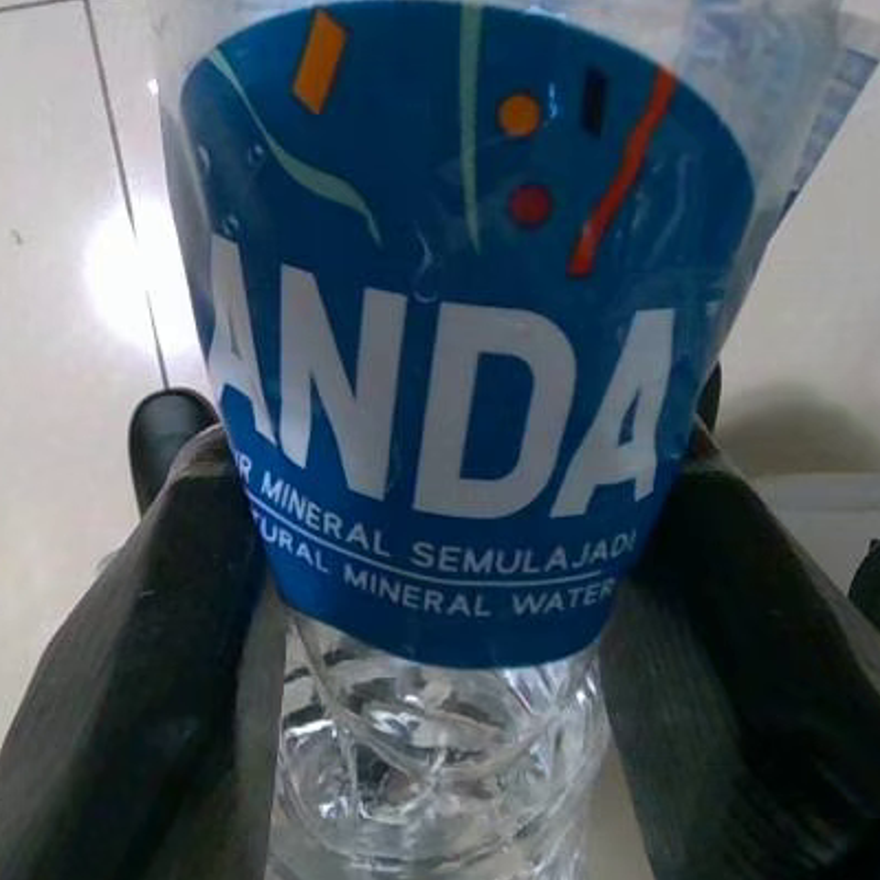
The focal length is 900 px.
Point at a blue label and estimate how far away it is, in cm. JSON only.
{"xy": [454, 471], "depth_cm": 6.0}
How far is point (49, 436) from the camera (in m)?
0.624
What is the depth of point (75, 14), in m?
0.590
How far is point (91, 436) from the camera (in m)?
0.624
